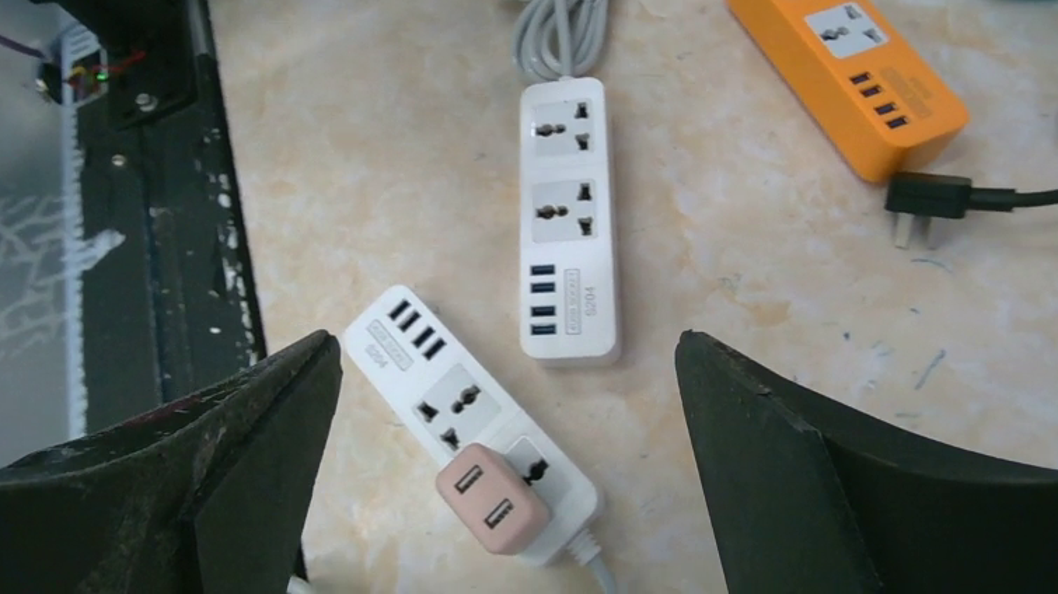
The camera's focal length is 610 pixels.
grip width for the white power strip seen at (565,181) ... 49 millimetres
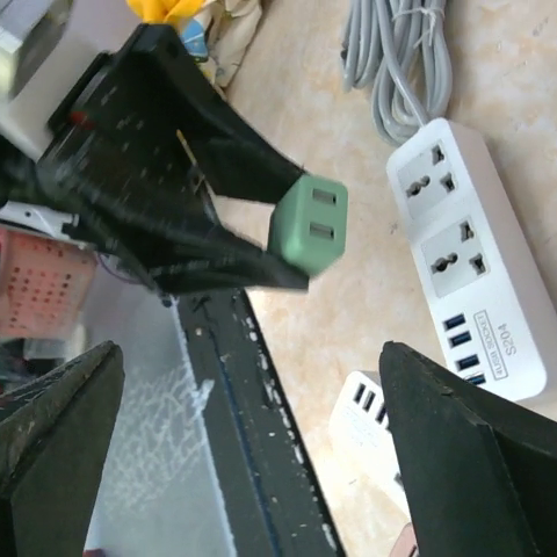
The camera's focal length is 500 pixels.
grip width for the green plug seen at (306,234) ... 38 millimetres
